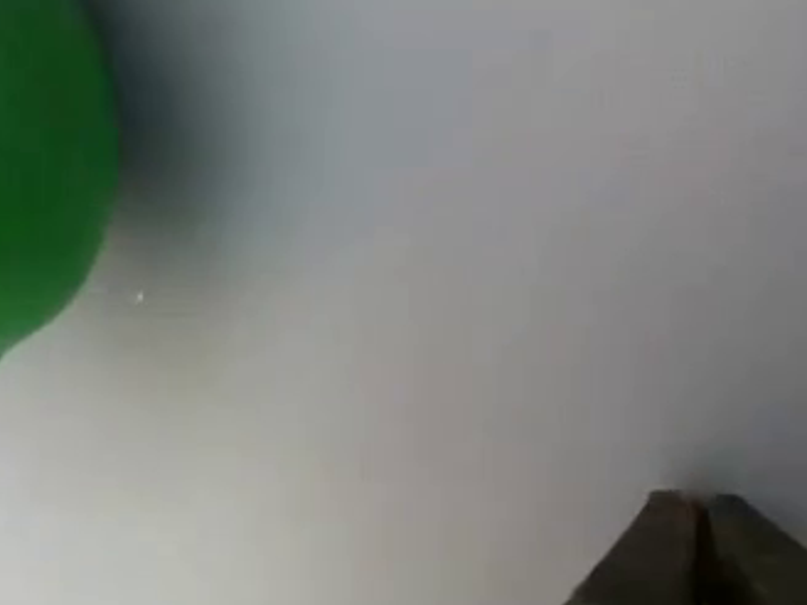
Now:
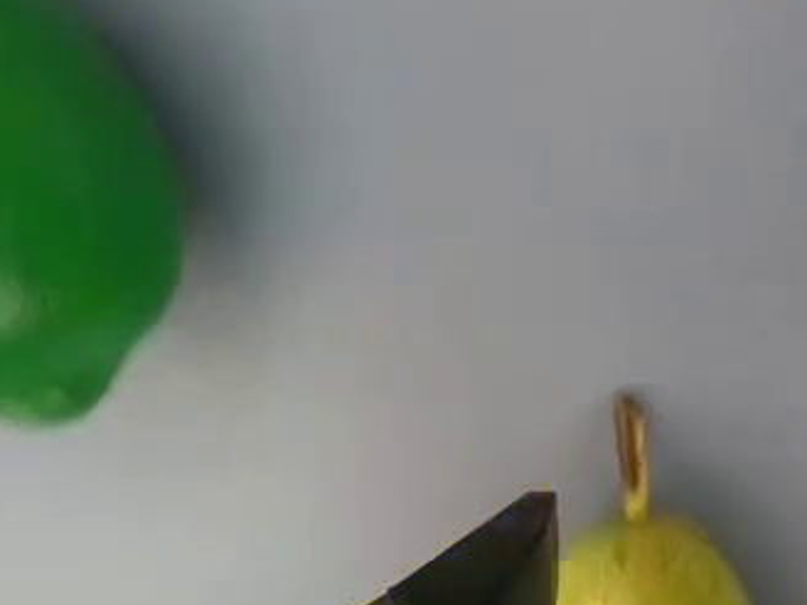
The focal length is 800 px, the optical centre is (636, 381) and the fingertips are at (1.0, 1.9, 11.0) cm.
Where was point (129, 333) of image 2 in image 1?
[11, 330]
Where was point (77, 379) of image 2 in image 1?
out of view
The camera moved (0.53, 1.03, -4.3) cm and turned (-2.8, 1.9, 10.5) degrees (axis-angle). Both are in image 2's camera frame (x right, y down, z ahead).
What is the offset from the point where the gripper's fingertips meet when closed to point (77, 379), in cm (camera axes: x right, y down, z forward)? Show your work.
Same point in image 1: out of view, so can't triangulate
Depth by eye ~ 12.8 cm
Right of the camera ~ -9.1 cm
Down from the camera ~ 0.0 cm
From the fingertips = (right, down, depth) - fingertips = (-9.1, 0.0, 12.8) - (1.0, 1.9, 11.0) = (-10.1, -1.9, 1.8) cm
Between the fingers? no
